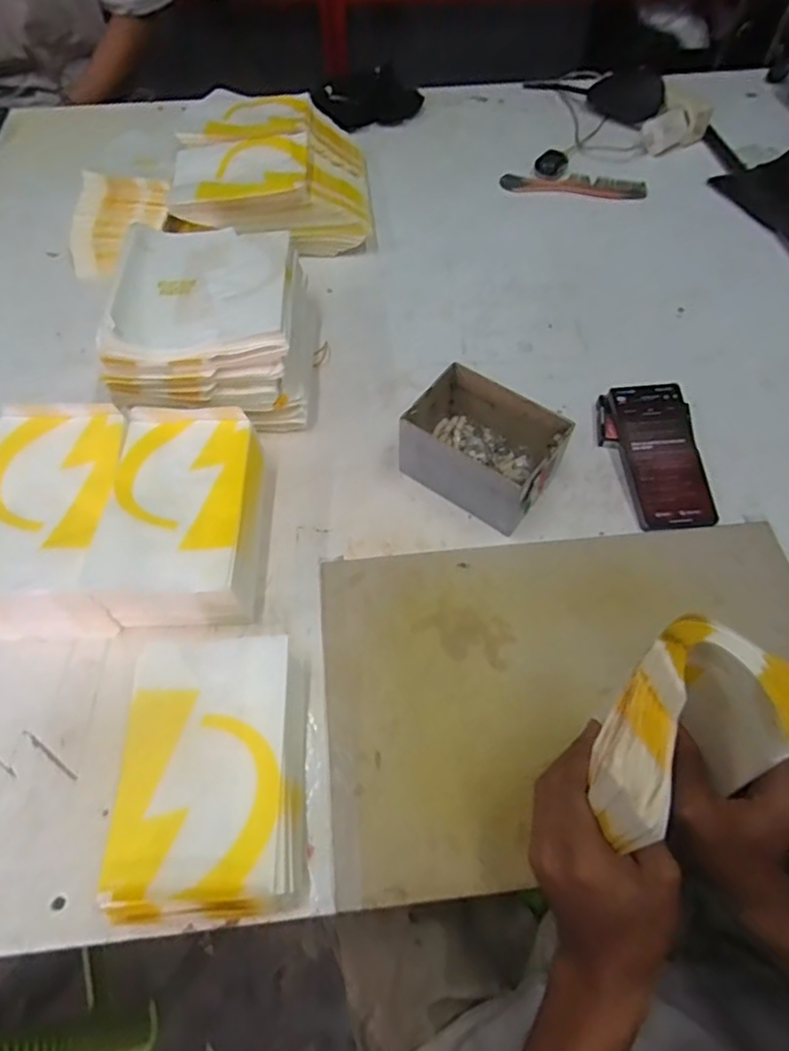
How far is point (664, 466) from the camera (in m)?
0.61
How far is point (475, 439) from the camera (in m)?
0.56
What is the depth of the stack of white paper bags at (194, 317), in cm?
65.8
